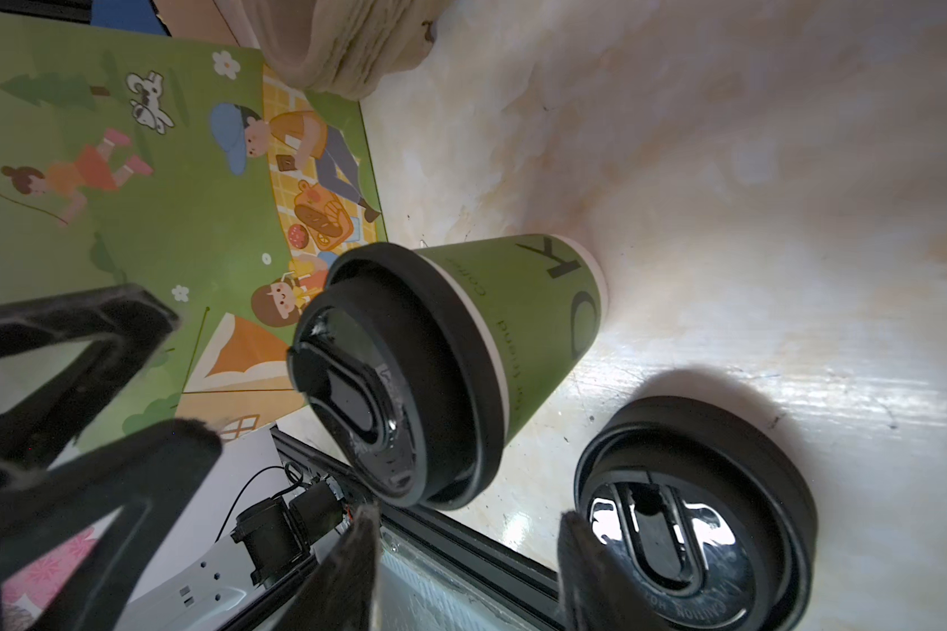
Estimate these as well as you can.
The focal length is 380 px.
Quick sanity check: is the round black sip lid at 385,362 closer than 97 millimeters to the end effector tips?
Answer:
yes
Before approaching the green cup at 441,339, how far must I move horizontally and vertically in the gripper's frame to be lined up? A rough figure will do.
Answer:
1 centimeter left, 4 centimeters up
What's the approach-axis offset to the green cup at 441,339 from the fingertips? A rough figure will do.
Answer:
3 centimeters
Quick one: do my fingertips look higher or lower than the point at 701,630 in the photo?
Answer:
higher
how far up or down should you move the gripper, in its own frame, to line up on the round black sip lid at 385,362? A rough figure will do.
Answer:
3 centimeters up
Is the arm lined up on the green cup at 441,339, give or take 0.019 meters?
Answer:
no
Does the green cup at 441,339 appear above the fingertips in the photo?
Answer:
yes
